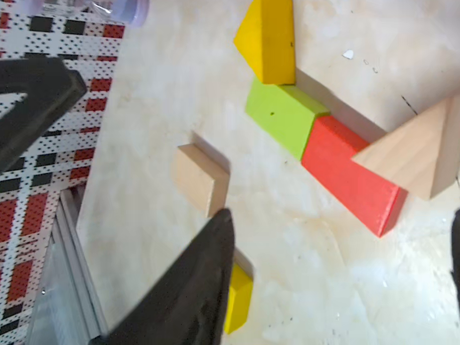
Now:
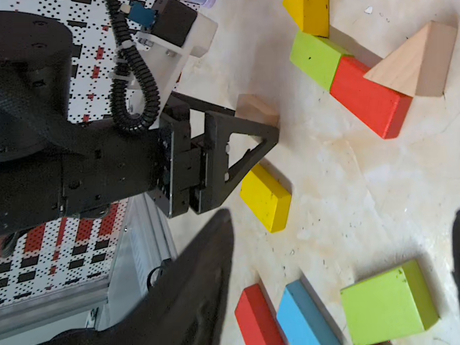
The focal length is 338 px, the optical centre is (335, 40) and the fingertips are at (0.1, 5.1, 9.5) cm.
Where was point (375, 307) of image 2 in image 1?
out of view
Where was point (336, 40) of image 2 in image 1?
[306, 89]
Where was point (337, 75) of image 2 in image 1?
[311, 142]
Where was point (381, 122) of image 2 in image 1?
[375, 216]
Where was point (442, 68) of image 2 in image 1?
[456, 149]
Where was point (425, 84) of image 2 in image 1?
[441, 181]
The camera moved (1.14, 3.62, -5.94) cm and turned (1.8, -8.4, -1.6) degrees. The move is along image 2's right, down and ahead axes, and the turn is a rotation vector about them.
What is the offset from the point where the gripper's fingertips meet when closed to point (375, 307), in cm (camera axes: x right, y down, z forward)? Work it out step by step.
In image 1: out of view, so can't triangulate
Depth by eye ≈ 20.6 cm
Right of the camera ≈ 2.4 cm
Down from the camera ≈ 15.2 cm
From the fingertips = (right, down, depth) - fingertips = (2.4, 15.2, 20.6) - (0.1, 5.1, 9.5) = (2.3, 10.1, 11.1) cm
Is that point where the fingertips would close? no
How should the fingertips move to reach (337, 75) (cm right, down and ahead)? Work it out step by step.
In image 1: (311, 142)
Lens distortion: small
Without the rotation = (311, 142) rotated by (-1.8, 8.4, 1.6) degrees = (358, 154)
Shift in y = 154 - 75 = 79 px
Pixels from centre = 154 - 40 = 114 px
Depth = (focal length * move down - pixels from centre * move ahead) / shift = (338 * 3.62 - 114 * (-5.94)) / 79 = (1223.56 - (-677.16)) / 79 = 1900.72 / 79 = 24.1 cm
Right of the camera ≈ 0.1 cm
Down from the camera ≈ 2.3 cm
From the fingertips = (right, down, depth) - fingertips = (0.1, 2.3, 24.1) - (0.1, 5.1, 9.5) = (0.0, -2.8, 14.6) cm
Is that point where the fingertips would close? no
